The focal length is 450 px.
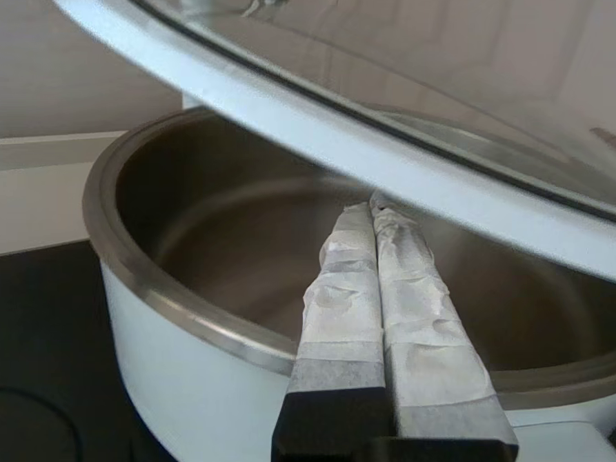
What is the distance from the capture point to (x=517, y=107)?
1.376ft

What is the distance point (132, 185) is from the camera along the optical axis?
0.890 feet

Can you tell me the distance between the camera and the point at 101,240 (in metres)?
0.183

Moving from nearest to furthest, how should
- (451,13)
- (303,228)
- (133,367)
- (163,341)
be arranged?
1. (163,341)
2. (133,367)
3. (303,228)
4. (451,13)

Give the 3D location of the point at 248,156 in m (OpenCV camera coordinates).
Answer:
(-0.050, -0.064, 0.385)

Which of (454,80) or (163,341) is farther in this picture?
(454,80)

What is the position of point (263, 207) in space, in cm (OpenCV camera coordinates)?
(-3.8, -2.1, 39.9)

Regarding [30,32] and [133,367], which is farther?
[30,32]

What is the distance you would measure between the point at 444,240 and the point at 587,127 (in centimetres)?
16.2

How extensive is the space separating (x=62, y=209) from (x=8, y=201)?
0.170ft

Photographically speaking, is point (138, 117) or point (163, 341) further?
point (138, 117)

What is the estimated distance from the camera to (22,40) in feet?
1.593

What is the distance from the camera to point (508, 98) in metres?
0.427

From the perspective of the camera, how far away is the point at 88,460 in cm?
22.0

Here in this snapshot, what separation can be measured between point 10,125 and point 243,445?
49.7 cm

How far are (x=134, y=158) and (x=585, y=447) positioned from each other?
26.2cm

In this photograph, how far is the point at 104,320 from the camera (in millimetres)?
302

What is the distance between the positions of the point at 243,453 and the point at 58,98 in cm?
49.4

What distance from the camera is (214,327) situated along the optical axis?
0.145 meters

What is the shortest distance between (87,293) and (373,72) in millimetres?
432

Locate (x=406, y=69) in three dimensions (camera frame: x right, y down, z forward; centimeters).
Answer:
(12.0, -19.5, 53.5)

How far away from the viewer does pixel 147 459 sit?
8.73 inches

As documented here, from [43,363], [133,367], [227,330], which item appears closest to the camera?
[227,330]
